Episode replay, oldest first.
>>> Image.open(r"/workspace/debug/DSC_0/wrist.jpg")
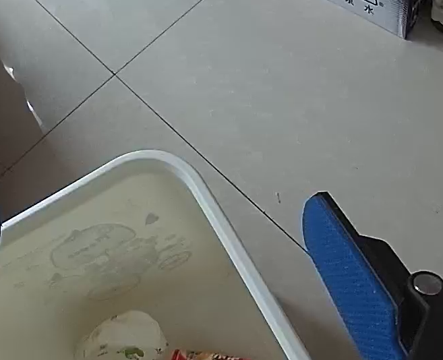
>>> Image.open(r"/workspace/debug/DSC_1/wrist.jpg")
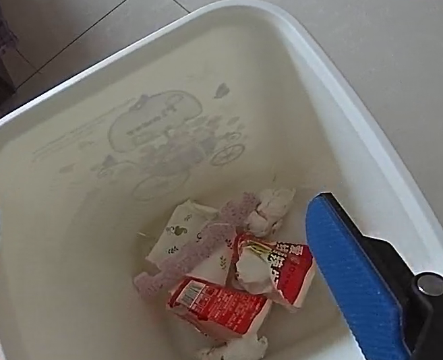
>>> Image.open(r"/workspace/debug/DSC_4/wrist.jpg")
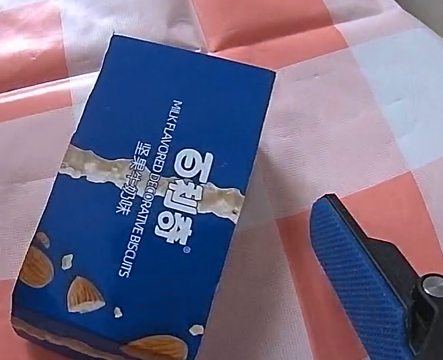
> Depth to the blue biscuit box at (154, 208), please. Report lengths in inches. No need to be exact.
5 inches.
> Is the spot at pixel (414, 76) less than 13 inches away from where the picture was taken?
Yes
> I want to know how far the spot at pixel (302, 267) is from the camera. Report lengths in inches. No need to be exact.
About 5 inches.
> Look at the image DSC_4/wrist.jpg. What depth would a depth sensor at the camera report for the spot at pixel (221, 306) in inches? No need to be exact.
Roughly 5 inches.
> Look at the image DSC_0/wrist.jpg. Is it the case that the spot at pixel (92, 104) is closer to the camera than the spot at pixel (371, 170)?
No
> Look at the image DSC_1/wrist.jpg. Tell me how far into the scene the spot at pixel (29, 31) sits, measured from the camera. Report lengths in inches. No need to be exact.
It's 24 inches away.
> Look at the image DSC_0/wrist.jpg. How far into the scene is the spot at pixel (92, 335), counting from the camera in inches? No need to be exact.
17 inches, roughly.
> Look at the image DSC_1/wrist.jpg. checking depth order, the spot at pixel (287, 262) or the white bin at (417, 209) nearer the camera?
I'd say the white bin at (417, 209).
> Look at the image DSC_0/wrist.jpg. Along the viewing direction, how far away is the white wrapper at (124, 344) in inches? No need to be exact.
Somewhere near 17 inches.
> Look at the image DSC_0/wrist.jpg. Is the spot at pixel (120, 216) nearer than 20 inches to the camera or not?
Yes
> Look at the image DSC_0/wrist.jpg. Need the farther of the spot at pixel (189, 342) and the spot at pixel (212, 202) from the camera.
Looks like the spot at pixel (189, 342).
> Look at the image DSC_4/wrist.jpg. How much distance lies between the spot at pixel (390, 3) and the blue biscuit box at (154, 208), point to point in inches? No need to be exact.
I get 6 inches.
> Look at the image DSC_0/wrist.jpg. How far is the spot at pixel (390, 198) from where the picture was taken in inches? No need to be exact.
It's about 19 inches away.
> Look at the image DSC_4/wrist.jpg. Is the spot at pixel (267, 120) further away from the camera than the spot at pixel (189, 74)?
Yes
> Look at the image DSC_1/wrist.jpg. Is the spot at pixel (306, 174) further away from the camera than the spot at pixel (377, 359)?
Yes
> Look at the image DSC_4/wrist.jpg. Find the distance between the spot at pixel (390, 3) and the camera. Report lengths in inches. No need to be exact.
7 inches or so.
